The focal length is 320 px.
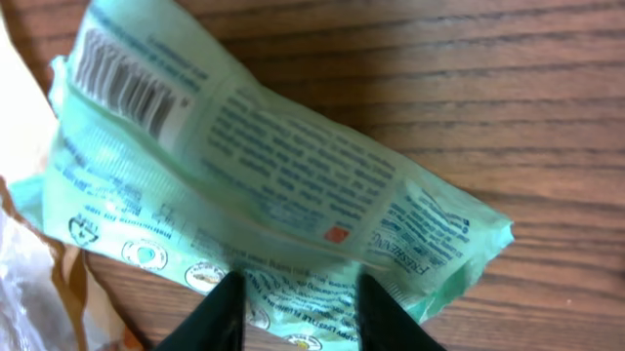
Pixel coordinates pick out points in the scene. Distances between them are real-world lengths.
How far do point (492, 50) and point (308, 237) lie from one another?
0.072m

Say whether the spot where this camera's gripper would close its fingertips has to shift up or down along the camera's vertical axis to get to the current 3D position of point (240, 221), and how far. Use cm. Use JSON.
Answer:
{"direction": "up", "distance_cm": 2.2}

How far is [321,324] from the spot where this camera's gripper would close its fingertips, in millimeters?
15

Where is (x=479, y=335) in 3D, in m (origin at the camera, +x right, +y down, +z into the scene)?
(0.064, 0.061, 0.119)

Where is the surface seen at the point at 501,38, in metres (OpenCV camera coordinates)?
(0.051, -0.037, 0.084)

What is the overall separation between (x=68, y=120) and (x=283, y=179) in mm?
55

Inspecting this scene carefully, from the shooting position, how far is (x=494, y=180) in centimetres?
9.8

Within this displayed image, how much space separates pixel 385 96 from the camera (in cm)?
9.3

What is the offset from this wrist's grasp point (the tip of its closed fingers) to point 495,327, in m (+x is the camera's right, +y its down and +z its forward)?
(0.069, 0.022, 0.022)

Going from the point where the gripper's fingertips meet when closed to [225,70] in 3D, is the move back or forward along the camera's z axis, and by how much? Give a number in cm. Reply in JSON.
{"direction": "back", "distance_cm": 1.9}

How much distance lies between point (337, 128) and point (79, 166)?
6.7 cm

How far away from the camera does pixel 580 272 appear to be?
0.345ft

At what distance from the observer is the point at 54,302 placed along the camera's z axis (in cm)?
11.3

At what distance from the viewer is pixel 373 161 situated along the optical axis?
0.082m

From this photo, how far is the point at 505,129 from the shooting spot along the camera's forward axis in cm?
9.2

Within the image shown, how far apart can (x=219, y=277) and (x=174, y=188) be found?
0.031m

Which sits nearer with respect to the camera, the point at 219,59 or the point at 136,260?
the point at 219,59

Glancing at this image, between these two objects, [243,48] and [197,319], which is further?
[243,48]

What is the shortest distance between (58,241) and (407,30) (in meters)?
0.133

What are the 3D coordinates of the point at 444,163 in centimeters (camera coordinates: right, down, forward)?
(4.2, -0.3, 9.8)

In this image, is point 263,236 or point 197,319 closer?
point 197,319

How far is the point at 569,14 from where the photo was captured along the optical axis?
81mm

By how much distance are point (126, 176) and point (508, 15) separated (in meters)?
0.108

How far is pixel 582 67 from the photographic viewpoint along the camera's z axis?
8.4cm

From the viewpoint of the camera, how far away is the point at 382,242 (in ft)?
0.288
